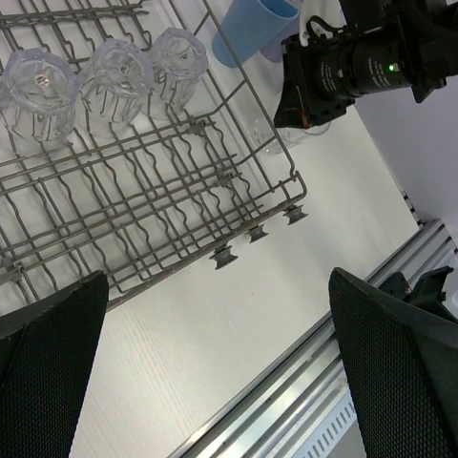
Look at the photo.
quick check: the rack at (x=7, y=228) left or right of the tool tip Left.
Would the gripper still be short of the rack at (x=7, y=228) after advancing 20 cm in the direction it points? No.
